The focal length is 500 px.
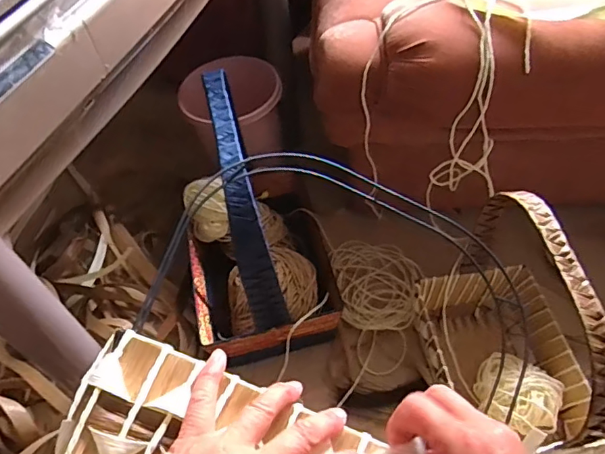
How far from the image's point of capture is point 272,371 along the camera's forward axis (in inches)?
40.13

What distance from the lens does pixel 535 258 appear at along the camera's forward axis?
3.435ft

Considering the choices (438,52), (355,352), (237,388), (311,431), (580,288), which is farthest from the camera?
(355,352)

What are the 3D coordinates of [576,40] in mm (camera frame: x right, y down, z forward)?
(419, -285, 762)

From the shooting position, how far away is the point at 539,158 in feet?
3.751

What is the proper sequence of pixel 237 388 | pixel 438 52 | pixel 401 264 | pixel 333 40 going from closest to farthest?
pixel 237 388 → pixel 438 52 → pixel 333 40 → pixel 401 264

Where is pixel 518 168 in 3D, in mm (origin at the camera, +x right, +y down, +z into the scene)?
(508, -136, 1167)

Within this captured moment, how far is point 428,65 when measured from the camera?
0.794 metres

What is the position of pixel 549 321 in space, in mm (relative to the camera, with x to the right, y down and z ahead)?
(457, 174, 915)

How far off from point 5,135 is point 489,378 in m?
0.830

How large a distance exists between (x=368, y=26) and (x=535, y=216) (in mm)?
449

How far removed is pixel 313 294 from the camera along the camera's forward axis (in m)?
1.000

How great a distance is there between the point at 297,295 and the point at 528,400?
0.454 meters

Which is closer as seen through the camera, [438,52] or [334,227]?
[438,52]

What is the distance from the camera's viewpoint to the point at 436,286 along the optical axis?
0.981m

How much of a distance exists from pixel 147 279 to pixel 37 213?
1.358 feet

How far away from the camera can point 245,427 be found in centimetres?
29.2

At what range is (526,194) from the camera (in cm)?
74.9

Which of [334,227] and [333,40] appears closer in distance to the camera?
[333,40]

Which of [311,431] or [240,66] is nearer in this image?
[311,431]

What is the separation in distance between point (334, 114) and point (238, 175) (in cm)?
27.6

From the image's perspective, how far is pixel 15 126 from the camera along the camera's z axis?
1.564 feet

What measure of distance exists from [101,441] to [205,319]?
73.1cm
